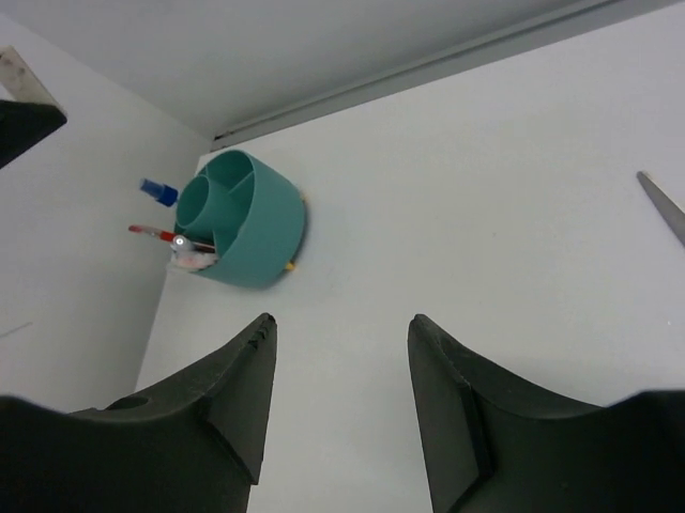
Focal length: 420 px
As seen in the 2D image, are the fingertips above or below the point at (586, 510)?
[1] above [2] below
1

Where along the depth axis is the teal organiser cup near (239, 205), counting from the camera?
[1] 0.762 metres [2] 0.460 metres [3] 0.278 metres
2

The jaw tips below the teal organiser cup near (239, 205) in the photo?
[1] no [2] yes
2

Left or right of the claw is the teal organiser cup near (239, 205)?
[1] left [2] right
1

